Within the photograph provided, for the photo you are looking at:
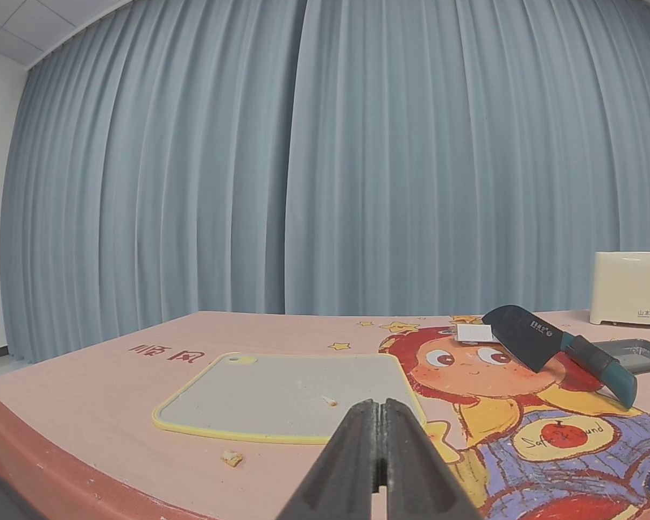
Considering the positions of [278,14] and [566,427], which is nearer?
[566,427]

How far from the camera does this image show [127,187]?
4.593 feet

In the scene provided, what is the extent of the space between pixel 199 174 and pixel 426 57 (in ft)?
3.925

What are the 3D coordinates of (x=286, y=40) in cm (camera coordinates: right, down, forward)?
(-23.0, -109.8, 119.6)

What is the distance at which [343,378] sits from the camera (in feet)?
1.044

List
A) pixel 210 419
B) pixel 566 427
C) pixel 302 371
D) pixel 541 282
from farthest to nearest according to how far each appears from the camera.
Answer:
1. pixel 541 282
2. pixel 302 371
3. pixel 210 419
4. pixel 566 427

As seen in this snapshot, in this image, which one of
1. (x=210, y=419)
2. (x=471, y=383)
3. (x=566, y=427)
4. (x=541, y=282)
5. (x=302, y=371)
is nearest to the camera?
(x=566, y=427)

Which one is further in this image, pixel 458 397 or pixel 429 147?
pixel 429 147

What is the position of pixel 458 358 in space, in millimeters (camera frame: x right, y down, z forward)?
(186, 142, 355)

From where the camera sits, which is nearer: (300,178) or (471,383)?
(471,383)

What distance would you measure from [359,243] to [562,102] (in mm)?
1233

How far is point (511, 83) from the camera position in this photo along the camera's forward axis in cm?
98.5

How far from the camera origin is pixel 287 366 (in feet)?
1.196

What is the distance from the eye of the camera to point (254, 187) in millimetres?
1222

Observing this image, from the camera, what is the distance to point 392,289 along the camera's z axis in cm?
111.9

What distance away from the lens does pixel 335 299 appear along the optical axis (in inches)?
45.56

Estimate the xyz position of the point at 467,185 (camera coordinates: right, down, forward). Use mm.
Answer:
(593, -321, 1065)

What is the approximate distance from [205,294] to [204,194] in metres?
0.466

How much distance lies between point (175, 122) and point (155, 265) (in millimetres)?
739

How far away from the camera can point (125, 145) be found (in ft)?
4.632

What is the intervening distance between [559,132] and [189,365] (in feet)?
5.229

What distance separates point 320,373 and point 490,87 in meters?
1.436

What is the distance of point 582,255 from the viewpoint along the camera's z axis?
949mm
